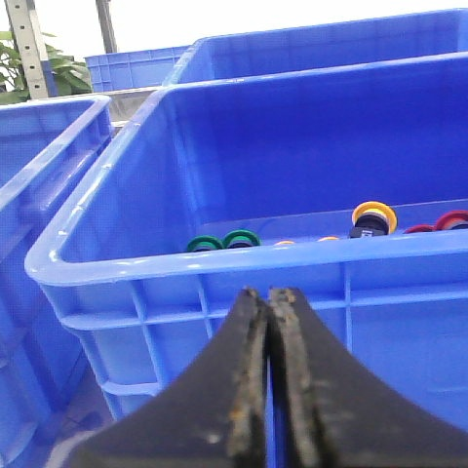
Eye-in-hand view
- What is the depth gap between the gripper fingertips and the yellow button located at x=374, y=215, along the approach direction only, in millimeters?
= 282
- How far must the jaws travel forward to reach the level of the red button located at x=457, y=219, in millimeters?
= 274
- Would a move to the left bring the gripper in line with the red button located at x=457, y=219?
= nope
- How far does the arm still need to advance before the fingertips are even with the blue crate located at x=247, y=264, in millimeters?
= 80
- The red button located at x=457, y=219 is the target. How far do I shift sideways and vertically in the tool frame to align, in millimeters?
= right 163; down 73
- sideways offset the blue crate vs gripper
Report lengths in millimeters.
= left 6
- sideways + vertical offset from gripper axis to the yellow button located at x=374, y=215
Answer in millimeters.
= right 96; down 72
